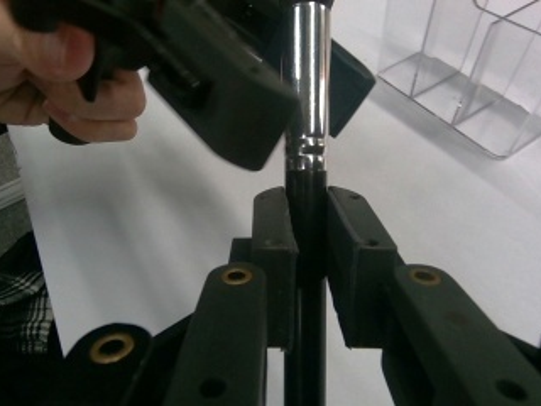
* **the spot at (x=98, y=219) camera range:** 25.4 centimeters.
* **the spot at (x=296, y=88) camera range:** 10.0 centimeters.
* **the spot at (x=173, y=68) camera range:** 13.2 centimeters.
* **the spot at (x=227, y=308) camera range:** 6.1 centimeters.
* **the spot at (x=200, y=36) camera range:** 12.3 centimeters.
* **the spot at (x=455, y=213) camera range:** 23.0 centimeters.
